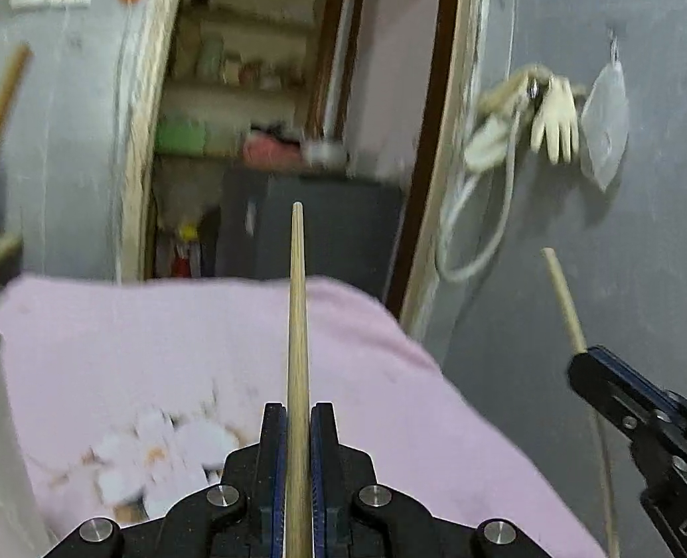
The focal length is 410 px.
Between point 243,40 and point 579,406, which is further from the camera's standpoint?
point 243,40

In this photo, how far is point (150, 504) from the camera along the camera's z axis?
0.185m

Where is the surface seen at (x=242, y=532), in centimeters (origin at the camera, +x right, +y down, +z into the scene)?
(-1.9, 4.9, 6.7)

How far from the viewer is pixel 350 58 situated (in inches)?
72.22

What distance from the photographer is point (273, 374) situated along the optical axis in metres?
0.357

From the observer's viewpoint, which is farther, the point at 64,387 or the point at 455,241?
the point at 455,241

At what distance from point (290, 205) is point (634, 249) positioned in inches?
36.45

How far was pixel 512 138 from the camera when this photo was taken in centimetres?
80.7

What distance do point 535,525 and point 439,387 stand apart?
181 mm

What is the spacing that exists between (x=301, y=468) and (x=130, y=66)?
2.552 feet

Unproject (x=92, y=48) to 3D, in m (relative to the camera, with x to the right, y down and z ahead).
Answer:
(-0.443, -0.445, 0.560)

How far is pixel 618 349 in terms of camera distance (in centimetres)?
65.5

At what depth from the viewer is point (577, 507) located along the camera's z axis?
65.9cm

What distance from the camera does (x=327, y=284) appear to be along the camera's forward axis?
0.531 meters

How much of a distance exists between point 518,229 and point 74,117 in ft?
3.225

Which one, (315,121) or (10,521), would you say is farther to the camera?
(315,121)

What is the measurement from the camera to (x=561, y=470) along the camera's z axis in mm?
724

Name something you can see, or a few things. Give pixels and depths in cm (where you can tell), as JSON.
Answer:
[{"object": "tan wooden chopstick", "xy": [296, 296]}, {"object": "pink flowered cloth", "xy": [158, 343], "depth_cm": 35.7}]
